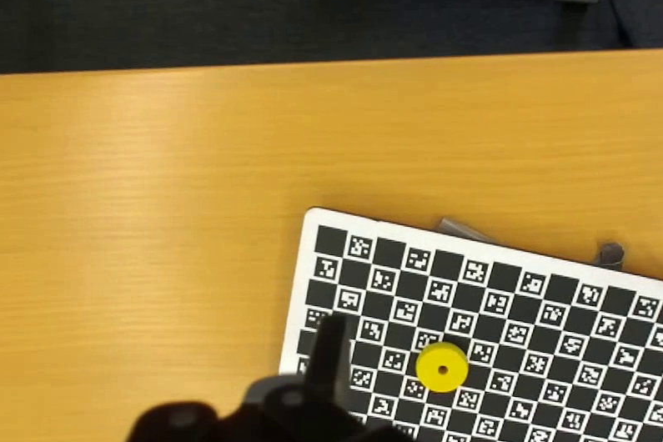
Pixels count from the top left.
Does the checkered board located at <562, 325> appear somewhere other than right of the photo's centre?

no

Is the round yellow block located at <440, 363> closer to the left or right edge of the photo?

right

